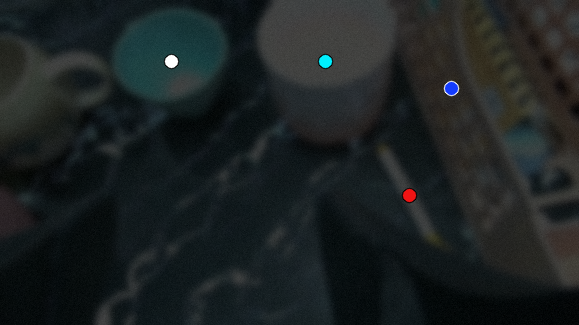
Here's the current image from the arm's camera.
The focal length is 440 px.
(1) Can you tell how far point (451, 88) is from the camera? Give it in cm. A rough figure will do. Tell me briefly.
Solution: Roughly 27 centimetres.
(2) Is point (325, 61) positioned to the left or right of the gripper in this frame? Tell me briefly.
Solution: Right!
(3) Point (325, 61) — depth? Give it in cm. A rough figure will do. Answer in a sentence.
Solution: The camera is 29 centimetres from point (325, 61).
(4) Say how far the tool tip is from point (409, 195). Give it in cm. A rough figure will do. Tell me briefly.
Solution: Approximately 20 centimetres.
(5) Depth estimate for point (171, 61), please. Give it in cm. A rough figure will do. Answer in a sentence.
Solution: It's about 39 centimetres away.
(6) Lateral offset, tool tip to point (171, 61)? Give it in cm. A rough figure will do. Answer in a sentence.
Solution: My estimate is 5 centimetres to the left.
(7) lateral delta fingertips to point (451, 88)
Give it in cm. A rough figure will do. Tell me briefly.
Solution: About 14 centimetres to the right.
